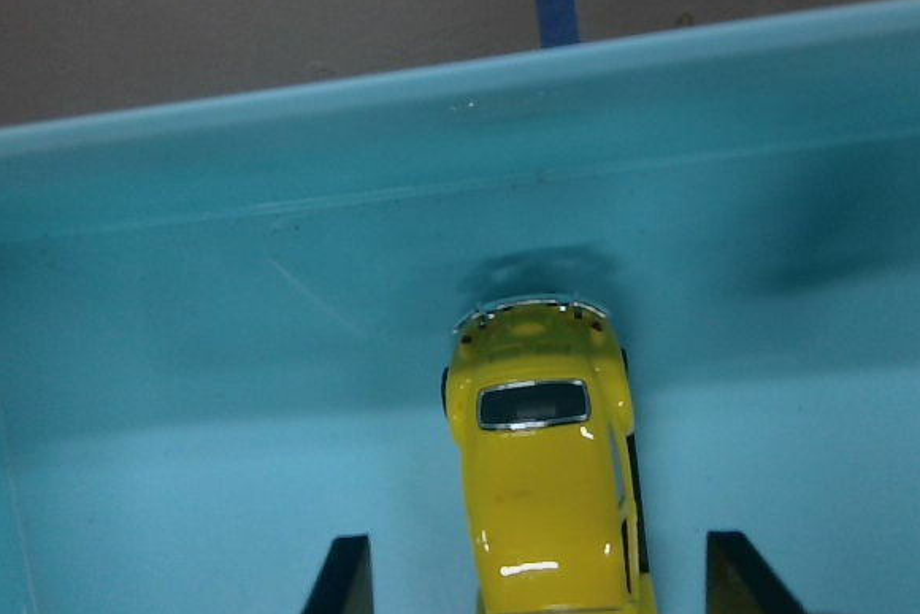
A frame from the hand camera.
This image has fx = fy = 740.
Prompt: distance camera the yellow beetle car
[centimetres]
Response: 17.2 cm.

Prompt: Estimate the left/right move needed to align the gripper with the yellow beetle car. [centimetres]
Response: Right by 0.1 cm.

